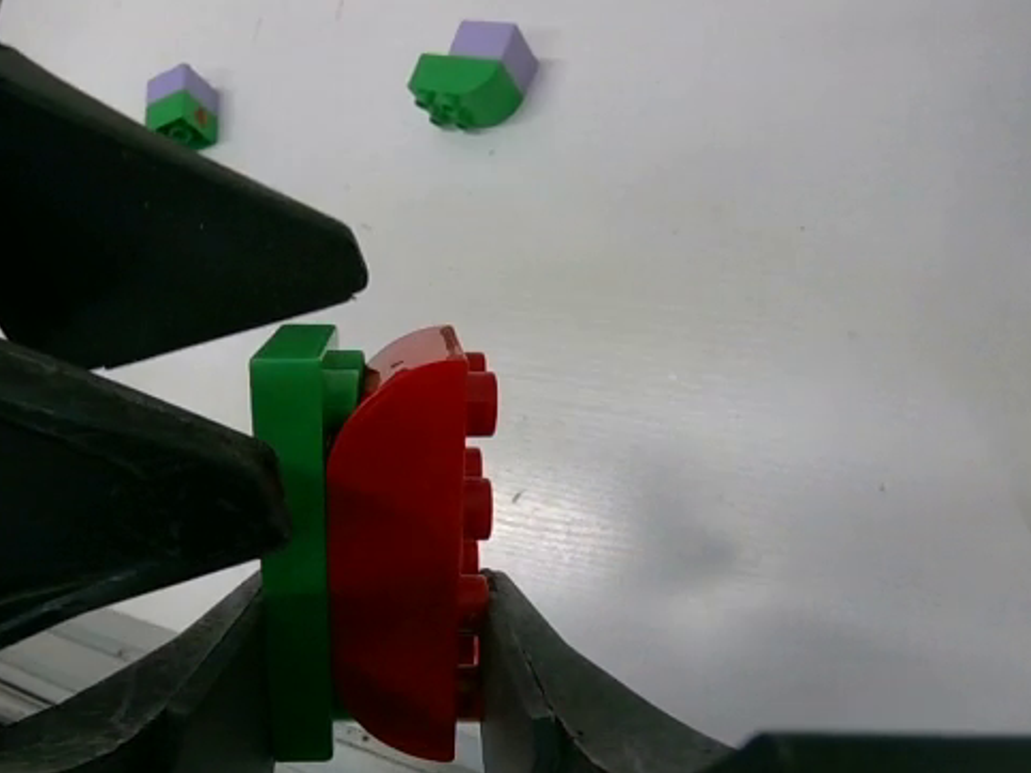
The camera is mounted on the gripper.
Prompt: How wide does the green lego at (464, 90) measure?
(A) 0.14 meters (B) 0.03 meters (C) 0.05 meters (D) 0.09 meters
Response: (B) 0.03 meters

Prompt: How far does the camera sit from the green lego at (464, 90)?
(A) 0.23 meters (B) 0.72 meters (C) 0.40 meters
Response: (C) 0.40 meters

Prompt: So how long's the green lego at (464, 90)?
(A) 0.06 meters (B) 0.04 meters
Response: (A) 0.06 meters

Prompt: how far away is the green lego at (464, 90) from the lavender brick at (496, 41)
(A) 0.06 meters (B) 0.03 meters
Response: (B) 0.03 meters

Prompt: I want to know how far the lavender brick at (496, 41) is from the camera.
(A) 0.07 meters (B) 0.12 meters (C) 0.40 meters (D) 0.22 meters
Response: (C) 0.40 meters

